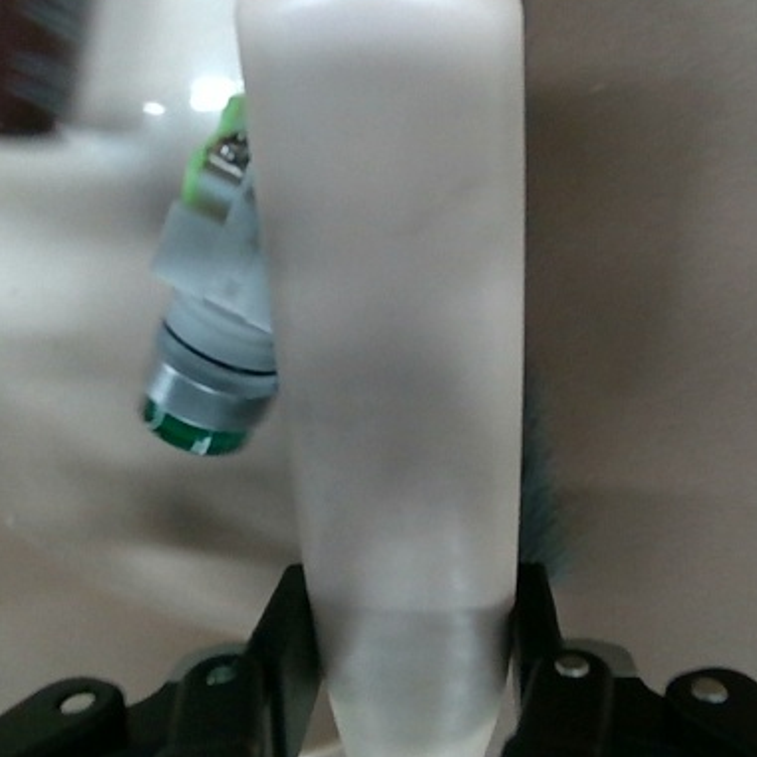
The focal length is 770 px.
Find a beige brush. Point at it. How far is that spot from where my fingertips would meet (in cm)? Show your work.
Where the fingertips would meet: at (415, 602), depth ≈ 16.4 cm
Beige brush: at (392, 241), depth ≈ 10.5 cm
Forward = object depth - fingertip depth = 10.5 - 16.4 = -5.9 cm
Right of the fingertips ≈ 0.1 cm
Down from the fingertips ≈ -7.1 cm
Distance = sqrt(forward^2 + right^2 + down^2) = sqrt((-5.9)^2 + 0.1^2 + (-7.1)^2) = 9.2 cm
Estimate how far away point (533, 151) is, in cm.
16.0
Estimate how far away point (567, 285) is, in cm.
16.7
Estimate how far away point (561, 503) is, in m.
0.185
